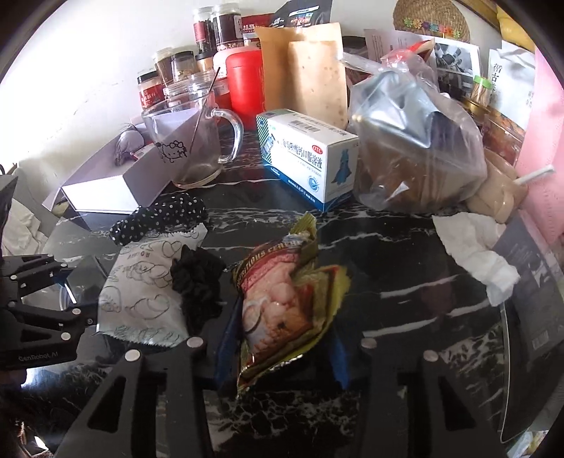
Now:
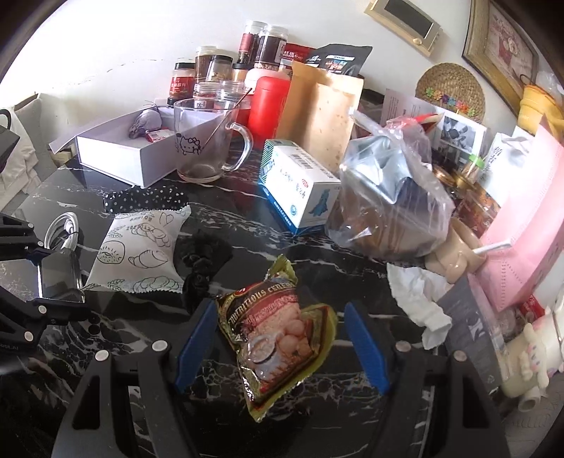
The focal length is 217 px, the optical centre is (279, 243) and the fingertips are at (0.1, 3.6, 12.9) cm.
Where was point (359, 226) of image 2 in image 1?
[393, 183]
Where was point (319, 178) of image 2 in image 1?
[331, 139]
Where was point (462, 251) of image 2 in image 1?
[504, 185]
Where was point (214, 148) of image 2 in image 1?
[203, 144]
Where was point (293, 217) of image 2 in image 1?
[315, 192]
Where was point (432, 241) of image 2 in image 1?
[475, 181]
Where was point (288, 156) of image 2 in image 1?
[287, 125]
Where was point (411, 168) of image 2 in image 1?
[434, 101]
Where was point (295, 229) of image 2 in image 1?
[322, 205]
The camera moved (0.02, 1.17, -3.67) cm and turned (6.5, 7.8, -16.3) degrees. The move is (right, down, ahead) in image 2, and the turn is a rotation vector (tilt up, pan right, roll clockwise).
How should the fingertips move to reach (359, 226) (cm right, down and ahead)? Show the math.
In image 1: (393, 183)
Lens distortion: too large to triangulate
Depth by eye ≈ 22.2 cm
Right of the camera ≈ 8.6 cm
Down from the camera ≈ -1.9 cm
From the fingertips = (right, down, depth) - fingertips = (8.6, -1.9, 22.2) - (0.1, 3.6, 12.9) = (8.5, -5.5, 9.3) cm
Would the fingertips close on that exact spot? no
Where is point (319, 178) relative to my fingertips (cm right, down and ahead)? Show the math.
In image 1: (331, 139)
Lens distortion: too large to triangulate
Depth by eye ≈ 20.9 cm
Right of the camera ≈ 4.0 cm
Down from the camera ≈ -6.6 cm
From the fingertips = (right, down, depth) - fingertips = (4.0, -6.6, 20.9) - (0.1, 3.6, 12.9) = (3.9, -10.2, 8.0) cm
Would the fingertips close on that exact spot? no
